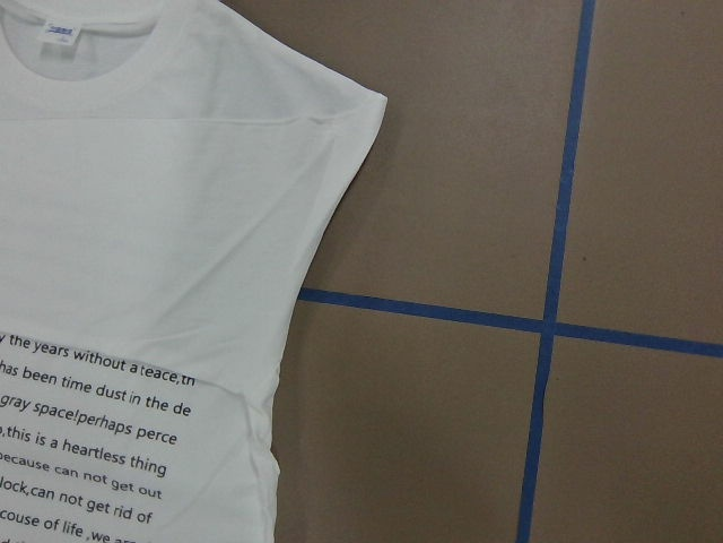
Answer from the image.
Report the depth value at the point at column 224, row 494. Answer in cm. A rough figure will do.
Around 40 cm.
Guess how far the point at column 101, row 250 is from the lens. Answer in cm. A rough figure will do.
Around 42 cm.
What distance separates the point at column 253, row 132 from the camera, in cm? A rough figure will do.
Around 42 cm.
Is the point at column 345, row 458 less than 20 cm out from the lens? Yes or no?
No.
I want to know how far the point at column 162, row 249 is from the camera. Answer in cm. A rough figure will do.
Around 42 cm.
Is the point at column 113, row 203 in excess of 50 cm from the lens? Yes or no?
No.
